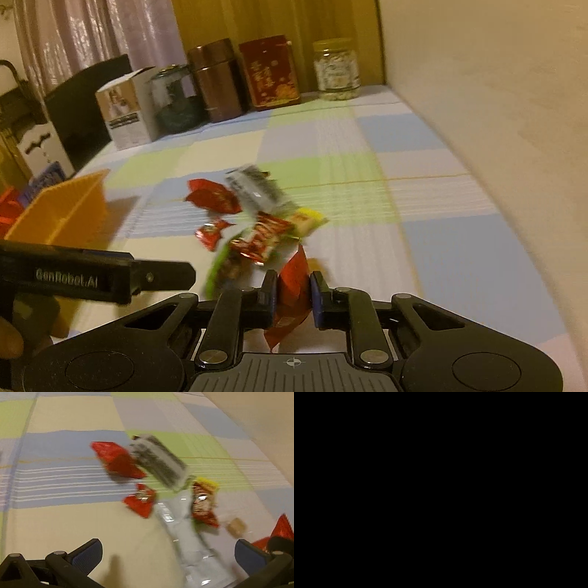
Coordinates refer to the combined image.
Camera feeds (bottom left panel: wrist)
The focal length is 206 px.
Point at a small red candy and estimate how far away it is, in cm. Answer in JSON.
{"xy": [141, 499], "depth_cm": 21.9}
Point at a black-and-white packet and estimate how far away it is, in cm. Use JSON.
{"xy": [159, 460], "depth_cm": 25.0}
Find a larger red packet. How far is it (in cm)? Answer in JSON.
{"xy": [116, 460], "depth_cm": 22.0}
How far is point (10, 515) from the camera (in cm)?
16.8
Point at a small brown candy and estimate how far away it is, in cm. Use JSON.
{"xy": [237, 527], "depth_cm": 23.3}
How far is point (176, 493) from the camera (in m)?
0.258
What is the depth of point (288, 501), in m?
0.322
